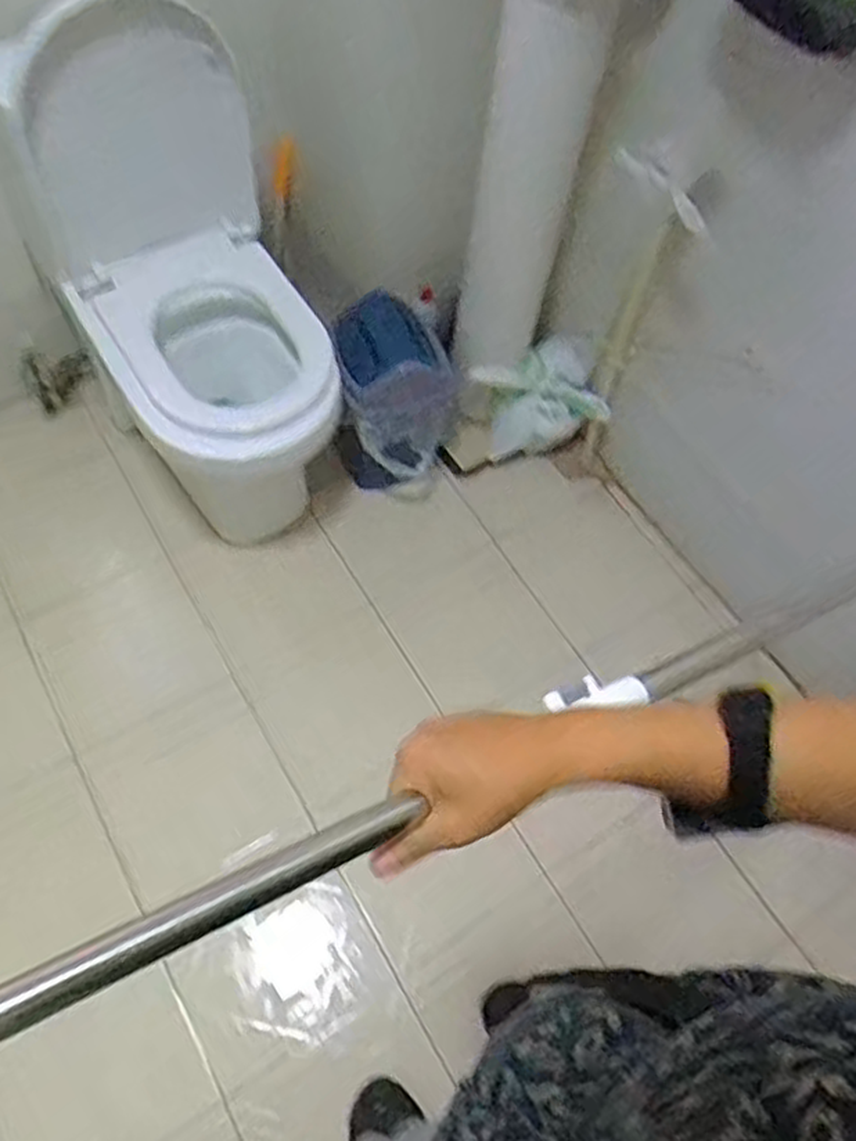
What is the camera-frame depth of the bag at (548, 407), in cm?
164.9
